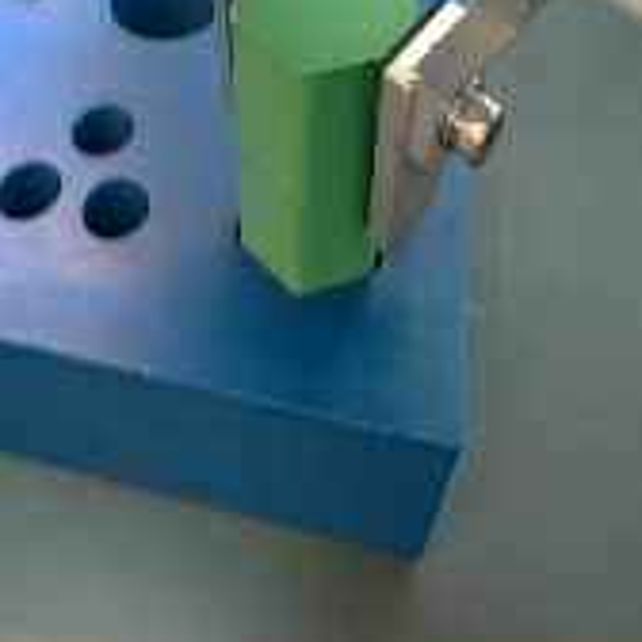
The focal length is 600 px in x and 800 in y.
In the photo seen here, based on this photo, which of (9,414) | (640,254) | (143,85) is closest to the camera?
(9,414)

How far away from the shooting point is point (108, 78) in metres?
0.187

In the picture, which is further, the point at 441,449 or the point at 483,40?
the point at 441,449

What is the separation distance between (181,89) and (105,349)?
77 mm

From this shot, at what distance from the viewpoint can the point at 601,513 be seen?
18.5cm

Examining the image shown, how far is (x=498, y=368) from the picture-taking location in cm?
20.6

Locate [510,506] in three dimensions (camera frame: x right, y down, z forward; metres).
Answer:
(0.056, 0.041, 0.184)

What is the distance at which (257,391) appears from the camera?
13.8cm

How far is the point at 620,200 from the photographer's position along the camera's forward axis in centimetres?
25.0

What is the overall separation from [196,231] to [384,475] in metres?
0.068

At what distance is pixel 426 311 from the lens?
152 millimetres

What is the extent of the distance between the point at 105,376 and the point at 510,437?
4.92 inches

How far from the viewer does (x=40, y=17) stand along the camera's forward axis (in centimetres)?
20.1

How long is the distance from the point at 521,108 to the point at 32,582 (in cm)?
24.0

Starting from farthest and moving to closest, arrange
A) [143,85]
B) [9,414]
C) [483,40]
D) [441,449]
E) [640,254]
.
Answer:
1. [640,254]
2. [143,85]
3. [9,414]
4. [441,449]
5. [483,40]

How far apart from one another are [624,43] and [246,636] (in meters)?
0.282

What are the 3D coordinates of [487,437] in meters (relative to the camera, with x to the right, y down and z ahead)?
(0.052, 0.027, 0.194)

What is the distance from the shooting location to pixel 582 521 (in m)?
0.183

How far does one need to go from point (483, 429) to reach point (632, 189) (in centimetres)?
11.9

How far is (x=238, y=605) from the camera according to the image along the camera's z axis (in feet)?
0.540

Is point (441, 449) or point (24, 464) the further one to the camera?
point (24, 464)

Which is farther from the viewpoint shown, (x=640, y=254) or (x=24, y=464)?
(x=640, y=254)

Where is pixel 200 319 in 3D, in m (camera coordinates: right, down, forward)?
(-0.030, 0.000, 0.146)
